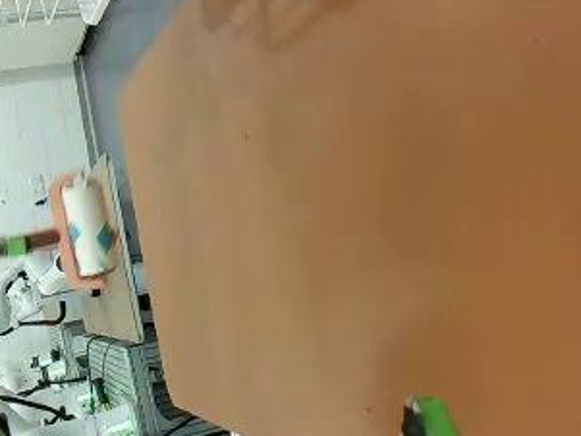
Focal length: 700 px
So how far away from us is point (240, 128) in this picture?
I'd estimate 814 millimeters.
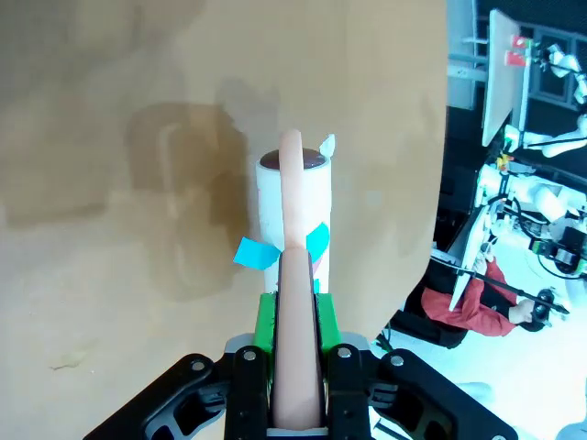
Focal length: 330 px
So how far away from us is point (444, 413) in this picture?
I'd estimate 77 millimeters.
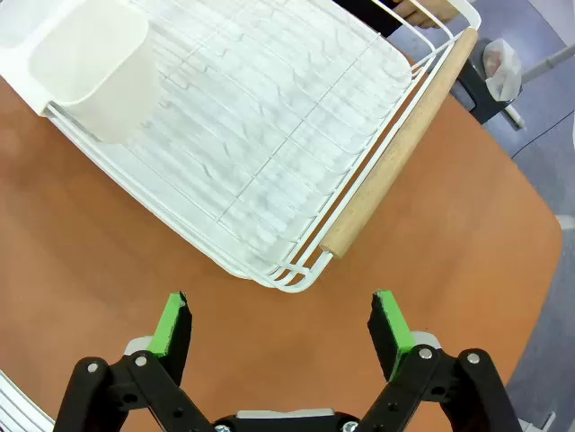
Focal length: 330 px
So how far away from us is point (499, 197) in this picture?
I'd estimate 370 millimeters.
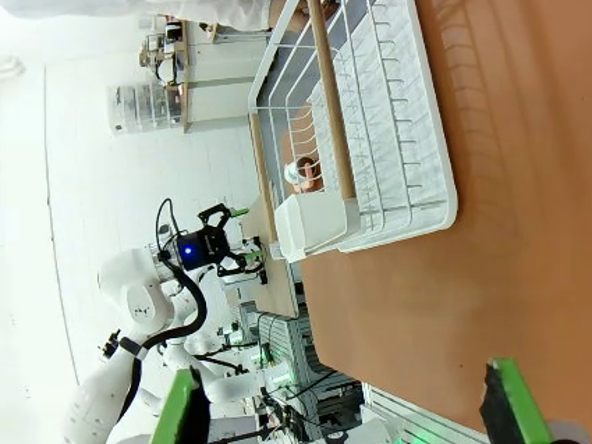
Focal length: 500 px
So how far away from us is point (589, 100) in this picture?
I'd estimate 346 millimeters.
